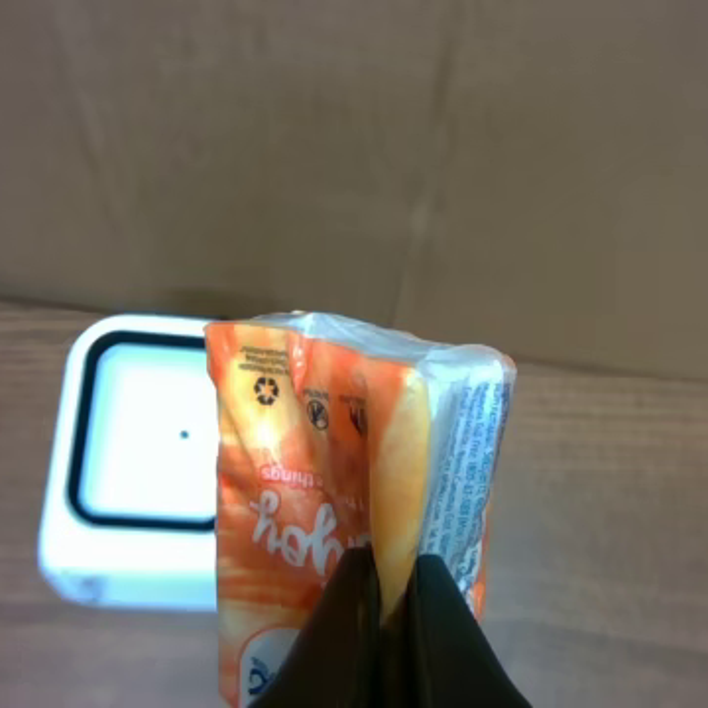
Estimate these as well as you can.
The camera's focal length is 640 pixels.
tool tip to the packet at pixel (360, 406), distance please
(Unit: centimeters) Format: JSON
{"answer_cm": 2.7}
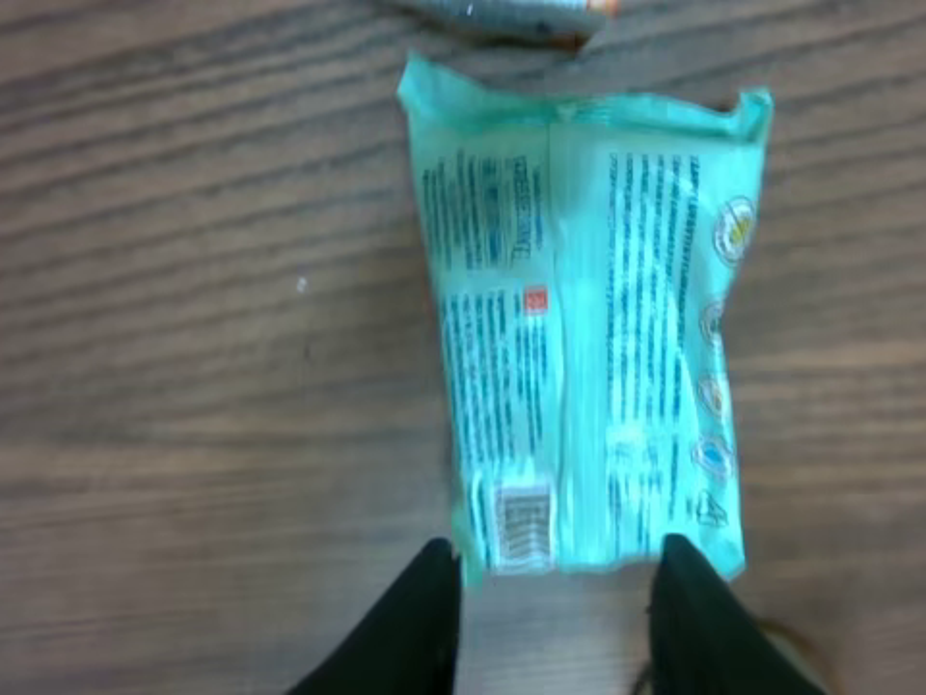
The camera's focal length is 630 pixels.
tool tip to the pale green packet at pixel (589, 194), distance please
(Unit: centimeters) Format: JSON
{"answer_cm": 7.0}
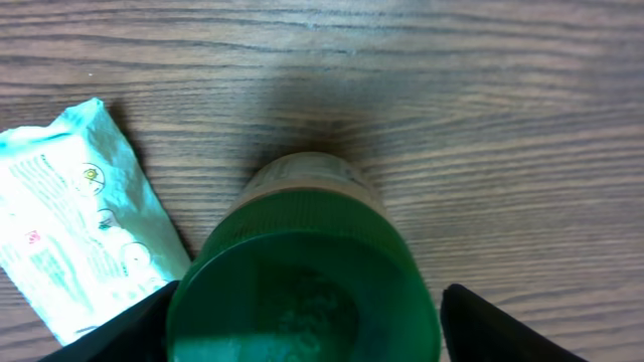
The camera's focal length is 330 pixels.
tool tip to the round container at pixel (303, 291), distance please
(Unit: centimeters) Format: JSON
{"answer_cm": 2.2}
